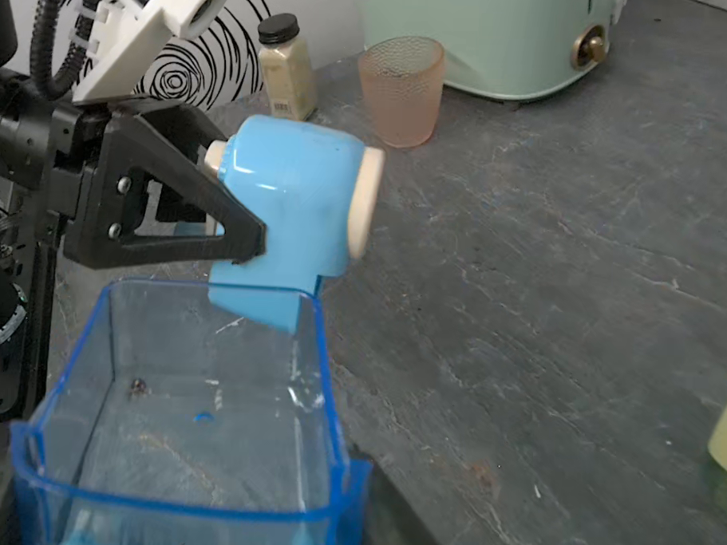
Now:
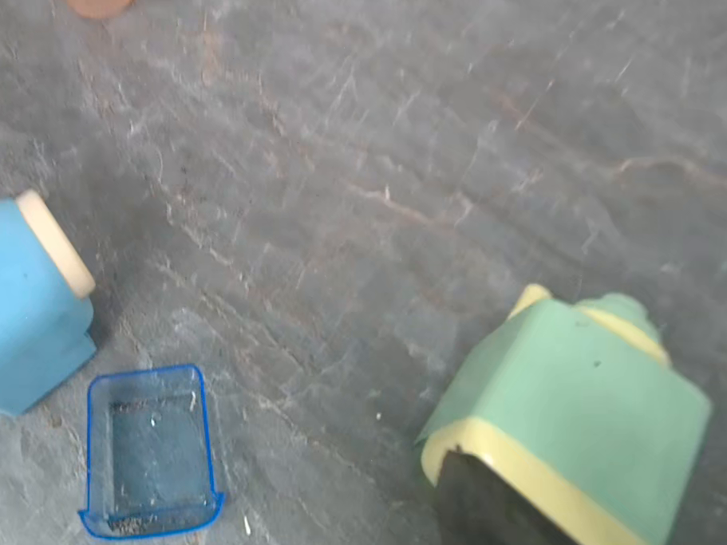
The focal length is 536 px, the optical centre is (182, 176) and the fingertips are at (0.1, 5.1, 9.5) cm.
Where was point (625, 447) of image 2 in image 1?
out of view
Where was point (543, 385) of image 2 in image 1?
out of view
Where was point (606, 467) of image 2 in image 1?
out of view
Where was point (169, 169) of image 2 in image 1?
[463, 247]
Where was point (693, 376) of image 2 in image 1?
out of view
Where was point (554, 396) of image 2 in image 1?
out of view
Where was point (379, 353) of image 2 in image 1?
[668, 398]
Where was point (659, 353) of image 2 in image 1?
out of view
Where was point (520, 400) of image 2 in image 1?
out of view
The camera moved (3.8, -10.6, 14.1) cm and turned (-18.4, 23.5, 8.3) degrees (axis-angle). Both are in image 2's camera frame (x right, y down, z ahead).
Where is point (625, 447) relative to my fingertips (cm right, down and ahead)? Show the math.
Match in image 1: out of view, so can't triangulate
Estimated depth ≈ 15.5 cm
Right of the camera ≈ 12.9 cm
Down from the camera ≈ 7.3 cm
Offset = (right, down, depth) - fingertips = (12.9, 7.3, 15.5) - (0.1, 5.1, 9.5) = (12.8, 2.2, 6.0) cm
Would the fingertips close on that exact spot? no
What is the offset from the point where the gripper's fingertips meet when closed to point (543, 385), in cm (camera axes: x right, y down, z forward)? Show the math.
Match in image 1: out of view, so can't triangulate
Estimated depth ≈ 16.5 cm
Right of the camera ≈ 11.1 cm
Down from the camera ≈ 6.0 cm
Offset = (right, down, depth) - fingertips = (11.1, 6.0, 16.5) - (0.1, 5.1, 9.5) = (11.0, 0.9, 7.0) cm
Would the fingertips close on that exact spot? no
